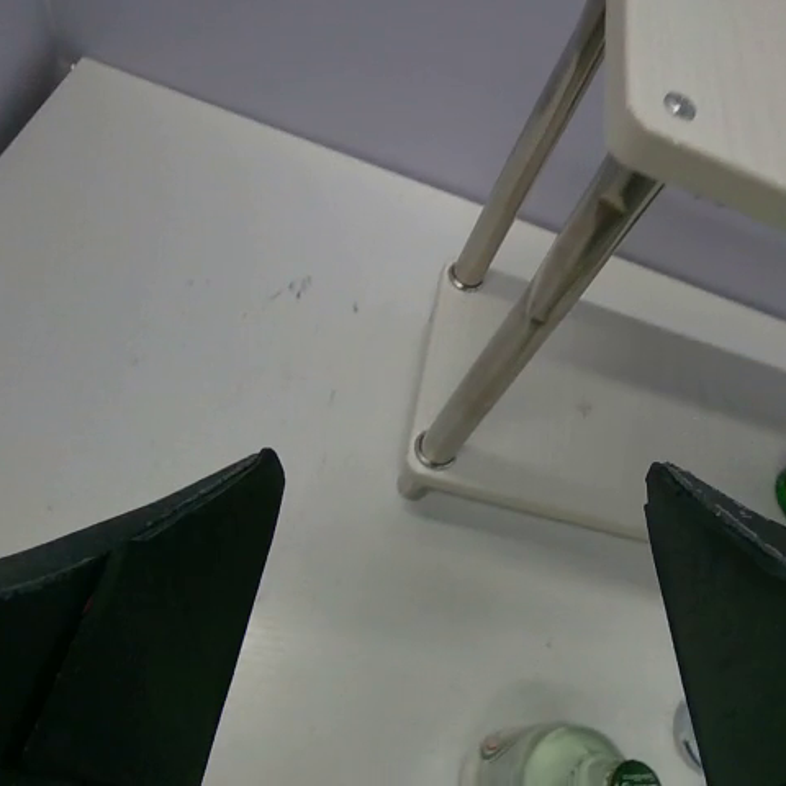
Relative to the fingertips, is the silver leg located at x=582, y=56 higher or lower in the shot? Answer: Higher
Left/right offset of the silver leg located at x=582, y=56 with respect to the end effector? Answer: Right 5.4 centimeters
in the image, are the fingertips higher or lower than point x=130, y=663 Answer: Higher
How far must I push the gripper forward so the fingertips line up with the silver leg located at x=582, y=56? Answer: 28.3 centimeters
